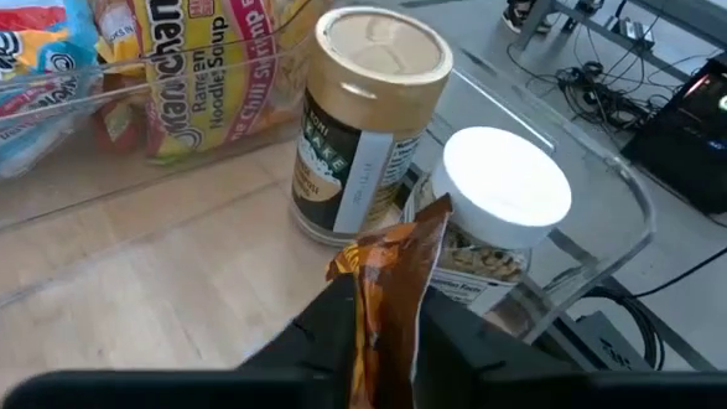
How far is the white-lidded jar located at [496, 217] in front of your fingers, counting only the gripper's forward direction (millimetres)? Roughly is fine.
16 millimeters or so.
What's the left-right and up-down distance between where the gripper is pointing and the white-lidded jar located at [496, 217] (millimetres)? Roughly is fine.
Move the gripper 37 millimeters right and 14 millimeters up.
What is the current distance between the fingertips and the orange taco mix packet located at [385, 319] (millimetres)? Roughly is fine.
21 millimeters, roughly.
